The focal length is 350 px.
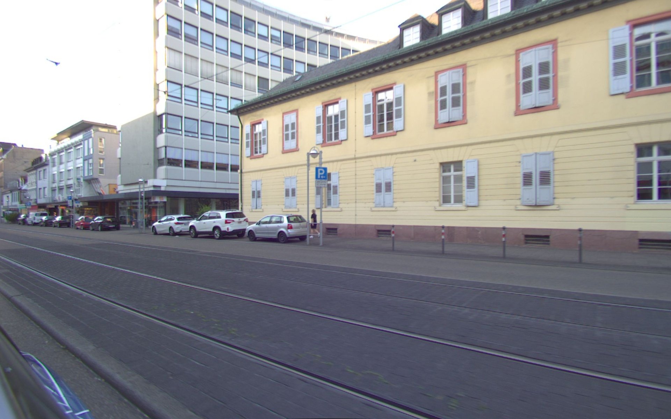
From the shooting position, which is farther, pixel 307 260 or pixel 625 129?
pixel 625 129

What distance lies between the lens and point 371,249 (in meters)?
14.4

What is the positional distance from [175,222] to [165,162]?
1263 centimetres

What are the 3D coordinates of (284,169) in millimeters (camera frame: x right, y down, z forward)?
(-3024, -2525, 23018)

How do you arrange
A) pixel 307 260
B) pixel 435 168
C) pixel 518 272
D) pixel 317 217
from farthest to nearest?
pixel 317 217 > pixel 435 168 > pixel 307 260 > pixel 518 272

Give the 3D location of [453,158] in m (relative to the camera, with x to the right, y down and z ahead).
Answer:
(5.60, -2.22, 15.84)

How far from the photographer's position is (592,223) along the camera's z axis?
12637mm

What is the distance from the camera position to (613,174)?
12.3m

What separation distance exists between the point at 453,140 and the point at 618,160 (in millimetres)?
5926

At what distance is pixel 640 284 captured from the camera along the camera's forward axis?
7110 millimetres

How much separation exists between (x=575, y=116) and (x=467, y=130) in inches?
154

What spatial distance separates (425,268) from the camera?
946 cm

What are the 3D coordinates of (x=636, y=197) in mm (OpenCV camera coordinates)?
(10468, -373, 11908)

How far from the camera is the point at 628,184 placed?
12.0 metres

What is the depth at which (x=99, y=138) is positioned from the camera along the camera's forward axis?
1884 inches

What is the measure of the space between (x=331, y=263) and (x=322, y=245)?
541cm

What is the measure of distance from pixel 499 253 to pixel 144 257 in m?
12.2

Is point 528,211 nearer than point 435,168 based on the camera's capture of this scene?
Yes

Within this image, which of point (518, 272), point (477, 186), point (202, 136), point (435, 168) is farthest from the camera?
point (202, 136)

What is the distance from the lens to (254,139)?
2544 cm

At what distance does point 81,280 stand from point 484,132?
1488 centimetres

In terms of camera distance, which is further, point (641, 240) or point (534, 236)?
point (534, 236)

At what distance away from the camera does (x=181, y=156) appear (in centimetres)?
3584
